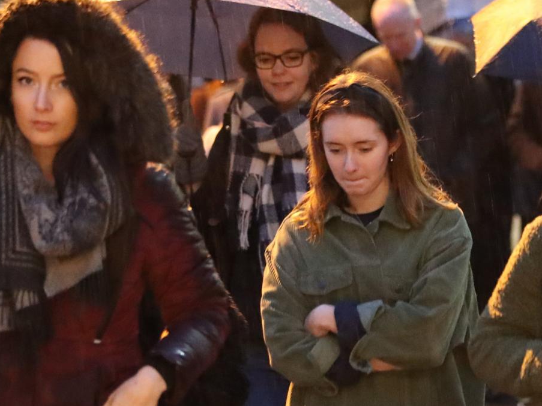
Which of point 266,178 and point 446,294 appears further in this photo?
point 266,178

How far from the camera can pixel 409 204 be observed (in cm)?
1007

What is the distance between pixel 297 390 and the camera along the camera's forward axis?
1019 centimetres

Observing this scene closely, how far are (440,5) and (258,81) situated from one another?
14.7m

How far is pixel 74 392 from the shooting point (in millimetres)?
8365

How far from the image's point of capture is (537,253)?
9144 mm

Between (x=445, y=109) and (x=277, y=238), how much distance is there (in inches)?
271

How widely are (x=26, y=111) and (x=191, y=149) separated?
445 cm

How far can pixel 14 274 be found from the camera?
8367 millimetres

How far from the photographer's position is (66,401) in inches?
329

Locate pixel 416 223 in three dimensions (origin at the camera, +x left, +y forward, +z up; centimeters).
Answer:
(-39, 1004, -6)

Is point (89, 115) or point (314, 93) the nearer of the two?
point (89, 115)

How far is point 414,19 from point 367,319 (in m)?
8.45

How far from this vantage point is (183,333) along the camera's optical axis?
8638 millimetres

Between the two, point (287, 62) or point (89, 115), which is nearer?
point (89, 115)

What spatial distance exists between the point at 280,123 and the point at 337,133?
76.0 inches

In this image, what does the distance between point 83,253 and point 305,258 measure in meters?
1.62

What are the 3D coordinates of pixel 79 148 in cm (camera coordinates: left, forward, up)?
(44, 870, 13)

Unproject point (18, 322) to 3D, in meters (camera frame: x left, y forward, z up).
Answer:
(0.56, 8.36, -0.26)

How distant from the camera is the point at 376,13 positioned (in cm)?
1800

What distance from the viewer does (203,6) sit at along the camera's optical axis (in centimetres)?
1370
